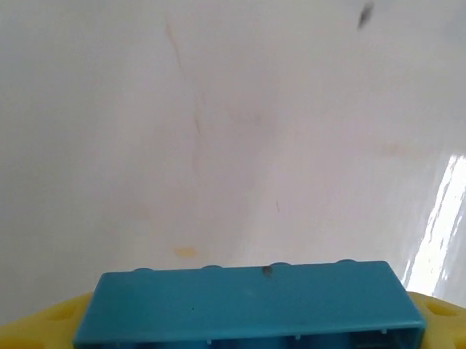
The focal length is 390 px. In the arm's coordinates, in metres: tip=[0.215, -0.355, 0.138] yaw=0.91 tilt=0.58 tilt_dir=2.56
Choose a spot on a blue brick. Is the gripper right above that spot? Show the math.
Blue brick: pixel (251, 308)
Where the gripper would land: (253, 317)
Offset right in the image: about 0.000 m
Offset up in the image: about 0.006 m
Image right, in the arm's axes = (cos(yaw), sin(yaw)) = (cos(0.91), sin(0.91)) = (0.614, 0.790)
Image up, in the arm's axes = (-sin(yaw), cos(yaw)) = (-0.790, 0.614)
Move = offset right * image right + offset up * image up = 0.000 * (0.614, 0.790) + 0.006 * (-0.790, 0.614) = (-0.005, 0.004) m
Target = tip + move = (0.215, -0.355) + (-0.005, 0.004) = (0.210, -0.351) m
Distance to move = sqrt((-0.005)^2 + 0.004^2) = 0.006 m
Lined up (within 0.02 m)? 0.006 < 0.02, so yes
